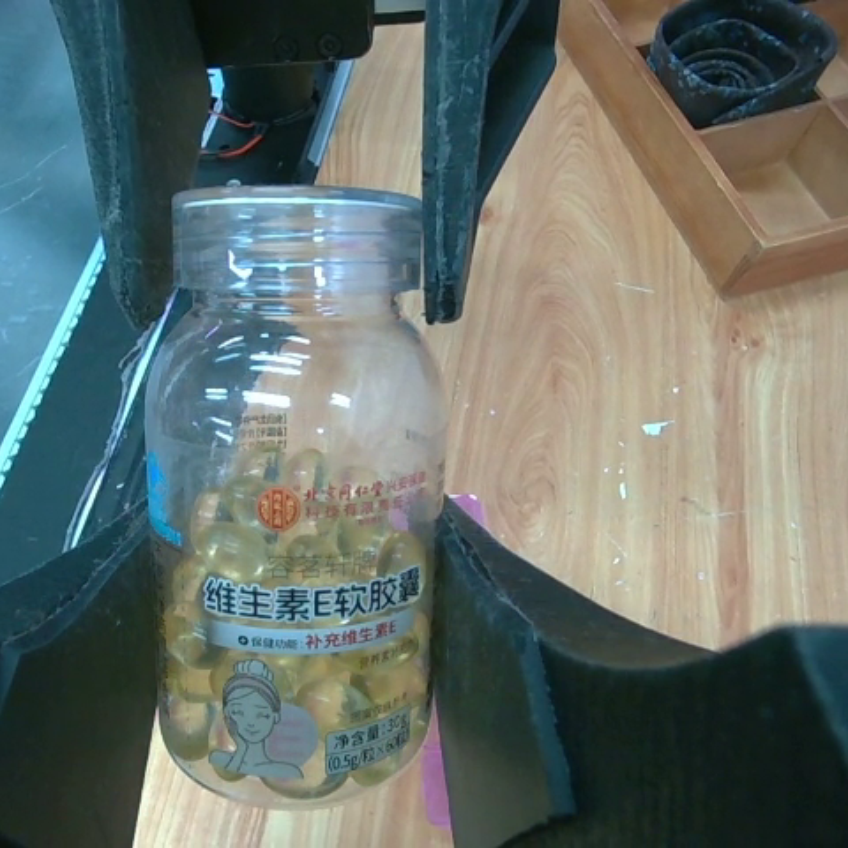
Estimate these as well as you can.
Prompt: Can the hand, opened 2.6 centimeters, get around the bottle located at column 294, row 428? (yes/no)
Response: No

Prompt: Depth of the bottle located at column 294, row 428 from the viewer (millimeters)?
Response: 98 millimeters

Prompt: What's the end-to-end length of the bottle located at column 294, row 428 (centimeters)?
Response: 9.3 centimeters

